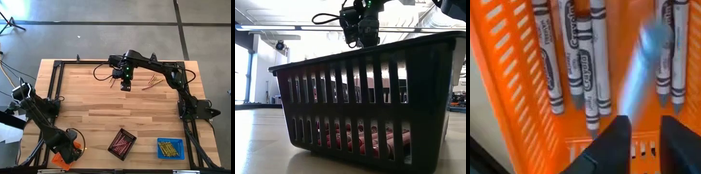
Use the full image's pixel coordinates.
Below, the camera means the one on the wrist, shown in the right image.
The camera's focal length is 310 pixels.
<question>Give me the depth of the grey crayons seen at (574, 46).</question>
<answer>0.174 m</answer>
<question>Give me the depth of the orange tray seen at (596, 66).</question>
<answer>0.179 m</answer>
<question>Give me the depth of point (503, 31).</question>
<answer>0.146 m</answer>
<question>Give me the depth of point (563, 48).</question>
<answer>0.183 m</answer>
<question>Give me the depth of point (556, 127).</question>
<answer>0.213 m</answer>
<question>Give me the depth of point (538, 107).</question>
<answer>0.187 m</answer>
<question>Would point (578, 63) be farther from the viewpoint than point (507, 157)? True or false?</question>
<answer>False</answer>
